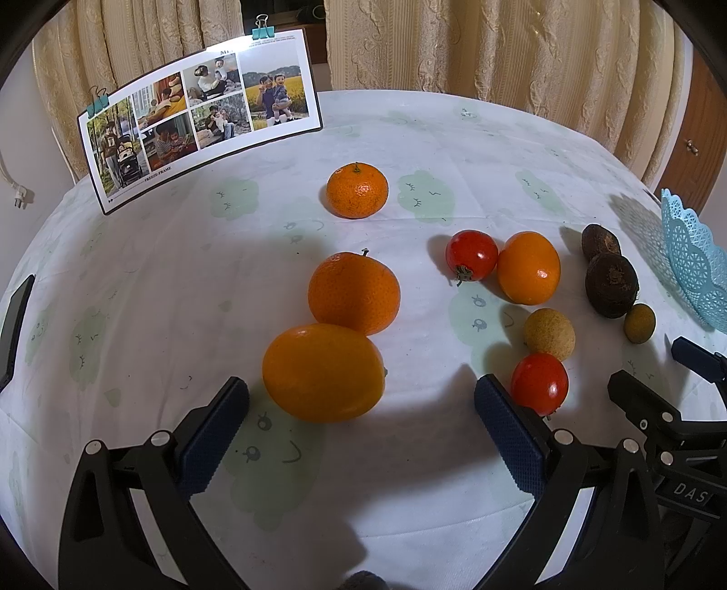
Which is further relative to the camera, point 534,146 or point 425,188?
point 534,146

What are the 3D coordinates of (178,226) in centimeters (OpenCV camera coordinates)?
(-15.0, -6.0, 18.9)

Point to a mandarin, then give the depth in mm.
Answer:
(354,293), 107 mm

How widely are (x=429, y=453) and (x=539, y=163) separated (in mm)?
324

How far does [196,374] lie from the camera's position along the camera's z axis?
4.61 inches

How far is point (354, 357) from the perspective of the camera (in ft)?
0.299

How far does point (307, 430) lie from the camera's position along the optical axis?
0.104 metres

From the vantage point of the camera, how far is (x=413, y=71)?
0.429 m

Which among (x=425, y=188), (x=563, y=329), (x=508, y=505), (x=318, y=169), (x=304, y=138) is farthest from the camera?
(x=304, y=138)

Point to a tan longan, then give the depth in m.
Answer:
(548, 335), 0.106 m

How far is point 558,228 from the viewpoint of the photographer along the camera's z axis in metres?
0.179

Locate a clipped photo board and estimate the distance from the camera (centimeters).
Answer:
[199,117], 22.2 centimeters

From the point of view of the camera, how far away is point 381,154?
9.46 inches

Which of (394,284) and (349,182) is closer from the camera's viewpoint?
(394,284)

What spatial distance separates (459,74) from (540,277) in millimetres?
646

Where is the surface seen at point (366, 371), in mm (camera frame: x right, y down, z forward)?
(2, 24, 91)

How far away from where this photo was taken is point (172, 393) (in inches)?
4.34

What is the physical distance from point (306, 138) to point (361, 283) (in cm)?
24.9

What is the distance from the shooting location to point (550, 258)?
0.391ft

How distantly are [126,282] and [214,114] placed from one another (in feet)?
0.679

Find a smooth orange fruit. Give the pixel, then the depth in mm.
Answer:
(323,378), 87 mm
